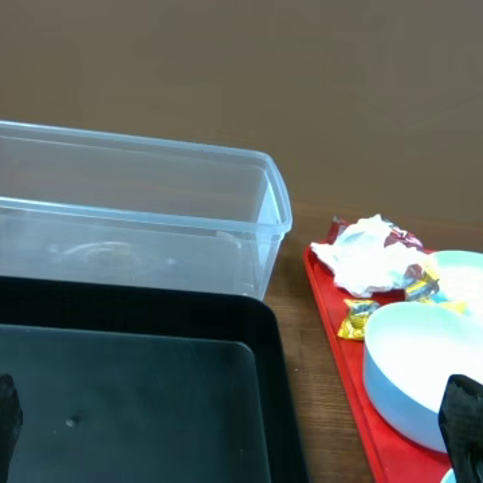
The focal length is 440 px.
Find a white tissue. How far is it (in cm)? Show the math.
Pixel: (369, 266)
Edges: (354, 224), (387, 290)
Size in the image = √((387 - 354)² + (290 - 224)²) = 74 px
Physical size ≈ 7.1 cm
Distance = focal length × physical size / size in the image = 440 × 7.1 / 74 = 42.2 cm
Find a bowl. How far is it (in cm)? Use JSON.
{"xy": [428, 344], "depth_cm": 34.8}
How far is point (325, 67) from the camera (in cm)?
54.3
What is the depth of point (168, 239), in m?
0.33
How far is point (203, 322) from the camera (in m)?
0.35
